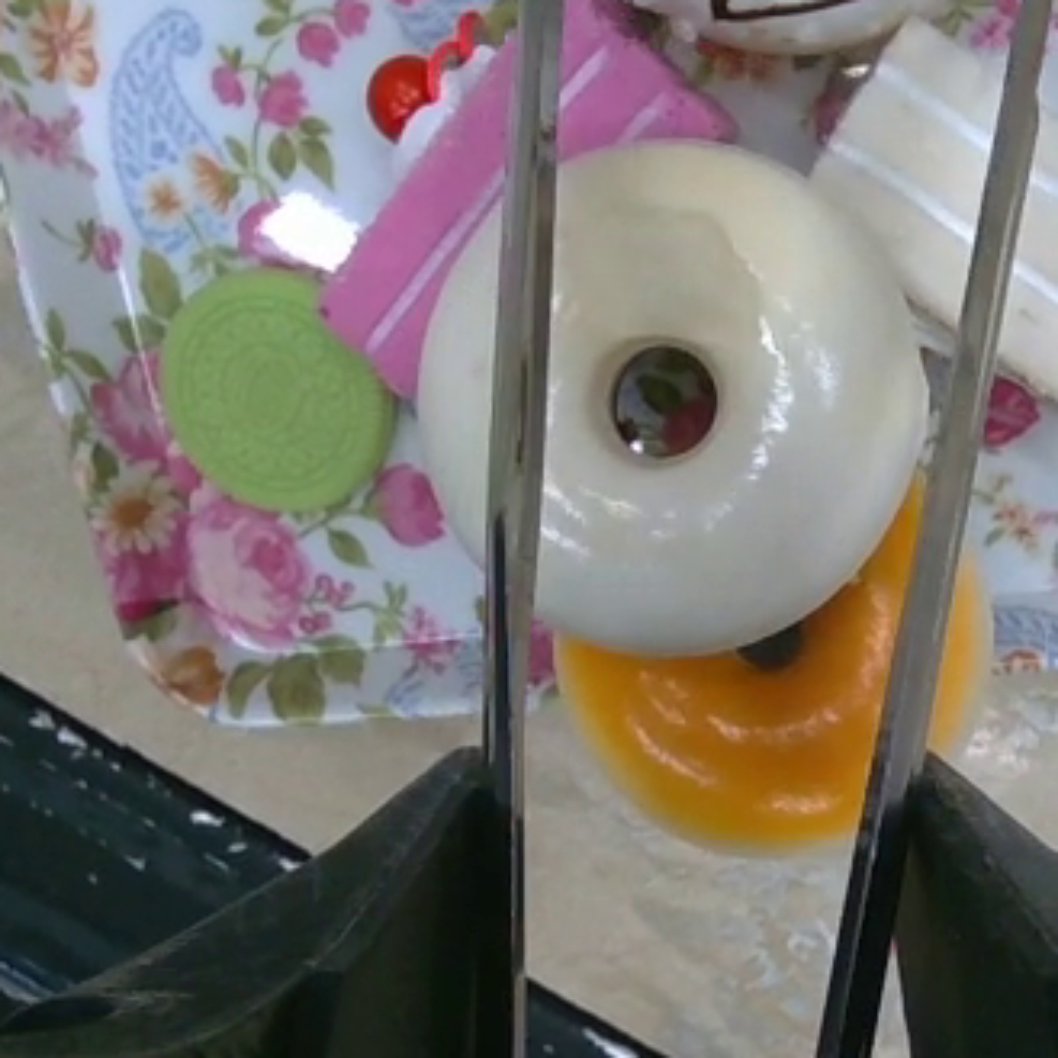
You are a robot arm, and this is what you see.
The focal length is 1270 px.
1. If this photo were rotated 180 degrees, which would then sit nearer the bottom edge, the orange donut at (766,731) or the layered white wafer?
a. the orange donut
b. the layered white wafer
b
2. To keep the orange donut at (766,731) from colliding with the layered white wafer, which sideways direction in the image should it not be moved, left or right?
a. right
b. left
a
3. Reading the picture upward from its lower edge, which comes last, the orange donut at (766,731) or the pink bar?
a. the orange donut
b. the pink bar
b
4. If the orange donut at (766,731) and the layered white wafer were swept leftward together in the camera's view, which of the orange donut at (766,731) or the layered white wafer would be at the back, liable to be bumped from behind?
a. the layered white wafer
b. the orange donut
a
